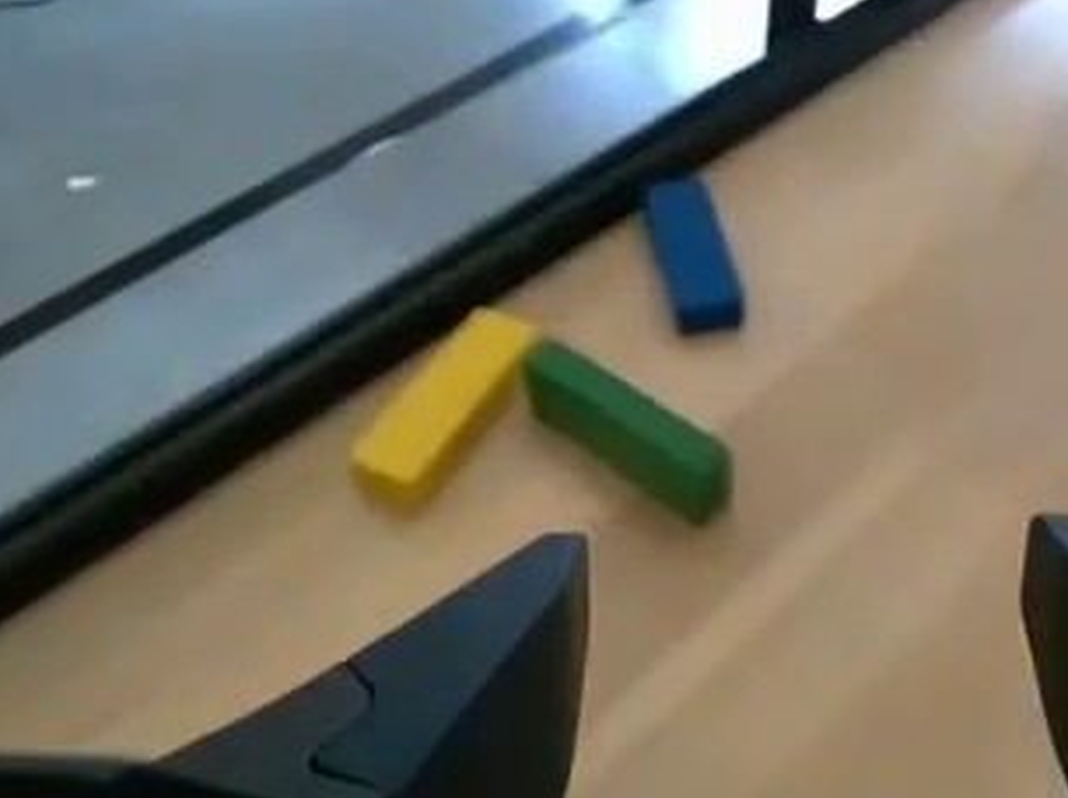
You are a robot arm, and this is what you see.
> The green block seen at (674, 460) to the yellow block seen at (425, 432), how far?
about 8.1 centimetres
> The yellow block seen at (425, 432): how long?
about 7.6 centimetres
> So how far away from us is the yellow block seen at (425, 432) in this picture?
about 35.8 centimetres
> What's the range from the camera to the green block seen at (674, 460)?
about 33.9 centimetres
